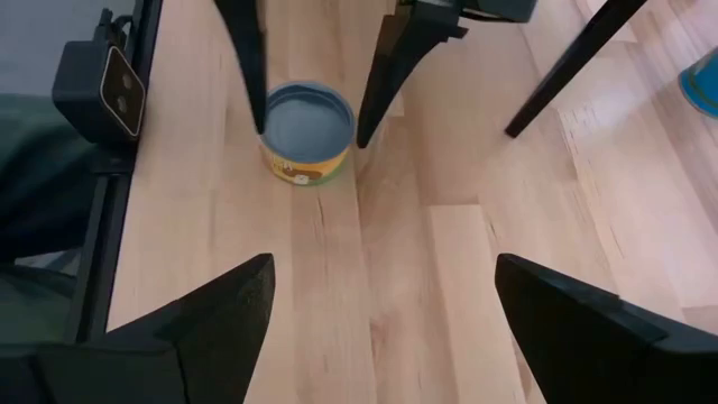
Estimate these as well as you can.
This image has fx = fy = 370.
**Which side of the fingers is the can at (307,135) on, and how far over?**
Left by 0.041 meters.

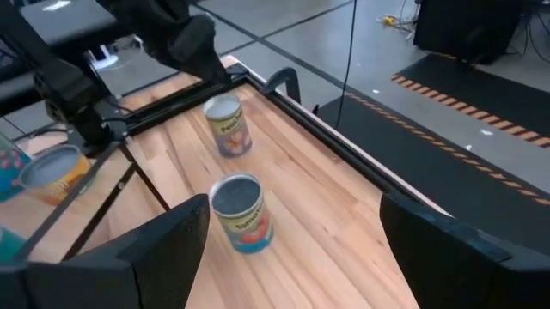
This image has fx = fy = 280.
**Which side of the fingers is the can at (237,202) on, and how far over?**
Left by 0.053 meters.

